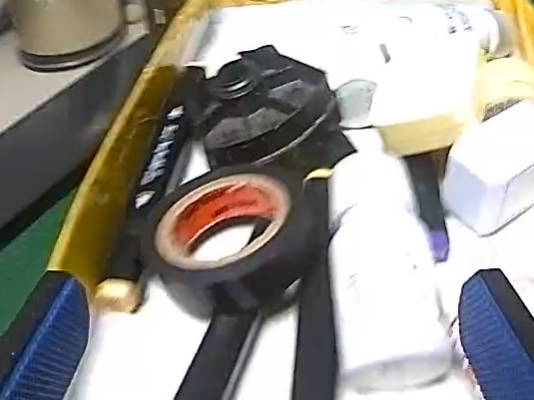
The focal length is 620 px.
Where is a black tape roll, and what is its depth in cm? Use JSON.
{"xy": [254, 276], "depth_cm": 17.9}
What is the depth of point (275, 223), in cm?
19.0
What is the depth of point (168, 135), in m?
0.244
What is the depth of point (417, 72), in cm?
24.6
